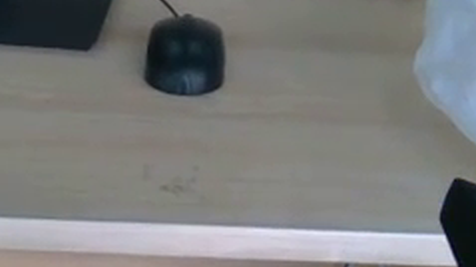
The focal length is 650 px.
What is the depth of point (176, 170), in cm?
34.8
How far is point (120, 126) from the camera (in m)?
0.385
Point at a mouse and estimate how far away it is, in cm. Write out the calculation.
Location: (184, 72)
Opposite edges: (146, 54), (224, 54)
Apparent size = 224 - 146 = 78 px
Actual size ≈ 5.2 cm
Distance from the camera = focal length · actual size / apparent size = 650 · 5.2 / 78 = 43.3 cm
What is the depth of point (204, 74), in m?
0.424
